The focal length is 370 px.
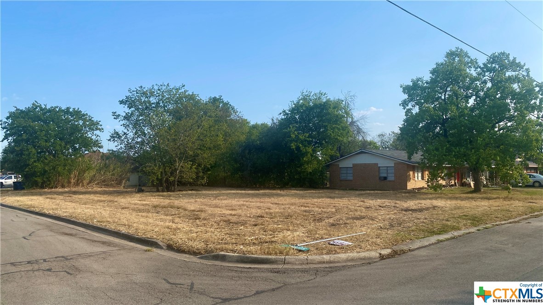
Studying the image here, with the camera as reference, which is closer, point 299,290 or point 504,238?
point 299,290

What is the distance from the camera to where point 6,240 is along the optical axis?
1028 centimetres

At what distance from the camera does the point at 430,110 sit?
2620cm

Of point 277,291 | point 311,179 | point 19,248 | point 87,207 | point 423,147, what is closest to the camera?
point 277,291

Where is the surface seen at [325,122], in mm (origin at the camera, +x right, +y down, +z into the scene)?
(5162, -2902, 35969)

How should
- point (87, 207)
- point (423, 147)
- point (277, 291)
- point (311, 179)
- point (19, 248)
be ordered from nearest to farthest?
point (277, 291) → point (19, 248) → point (87, 207) → point (423, 147) → point (311, 179)

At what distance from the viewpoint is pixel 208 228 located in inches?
451

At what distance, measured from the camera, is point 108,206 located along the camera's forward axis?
63.4ft

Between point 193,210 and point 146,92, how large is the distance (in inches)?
664

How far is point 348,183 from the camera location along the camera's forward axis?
35781 millimetres

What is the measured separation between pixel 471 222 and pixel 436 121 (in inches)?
655

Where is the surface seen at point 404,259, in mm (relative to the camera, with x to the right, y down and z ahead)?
(2759, 2218, 7711)

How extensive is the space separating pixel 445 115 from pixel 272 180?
59.7ft

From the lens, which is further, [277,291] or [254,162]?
[254,162]

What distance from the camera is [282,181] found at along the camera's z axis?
38094 millimetres

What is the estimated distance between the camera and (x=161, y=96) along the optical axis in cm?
3050

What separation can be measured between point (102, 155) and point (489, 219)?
3892 cm

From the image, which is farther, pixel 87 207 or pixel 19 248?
pixel 87 207

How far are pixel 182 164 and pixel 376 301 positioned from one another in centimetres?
2656

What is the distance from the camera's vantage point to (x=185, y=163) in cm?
3038

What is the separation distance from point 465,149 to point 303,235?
19546 mm

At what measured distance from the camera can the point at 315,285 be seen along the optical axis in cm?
614

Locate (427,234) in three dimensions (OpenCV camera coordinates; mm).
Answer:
(4284, 2246, 10273)
